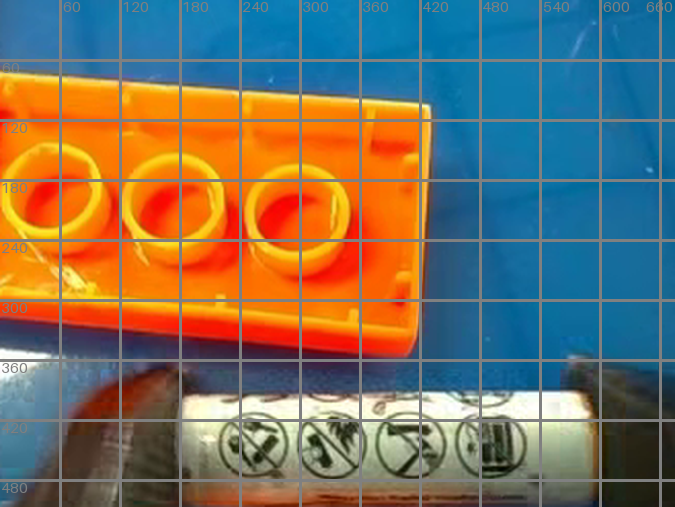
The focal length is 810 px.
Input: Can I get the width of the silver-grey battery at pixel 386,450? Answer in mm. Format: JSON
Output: {"answer_mm": 13}
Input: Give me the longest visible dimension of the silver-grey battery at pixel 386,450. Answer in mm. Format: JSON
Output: {"answer_mm": 48}
